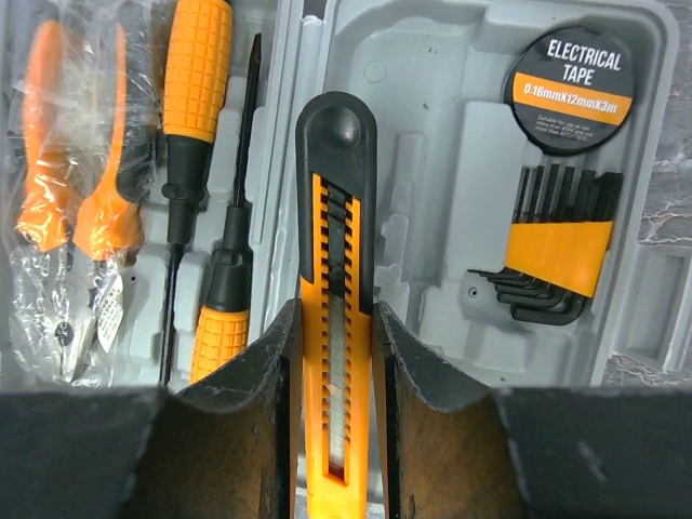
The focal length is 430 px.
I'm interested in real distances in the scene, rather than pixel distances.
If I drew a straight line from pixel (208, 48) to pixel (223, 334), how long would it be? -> 11 centimeters.
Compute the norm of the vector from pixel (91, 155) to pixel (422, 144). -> 13 centimeters.
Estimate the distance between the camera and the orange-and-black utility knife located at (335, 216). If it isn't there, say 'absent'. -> 13 centimeters.
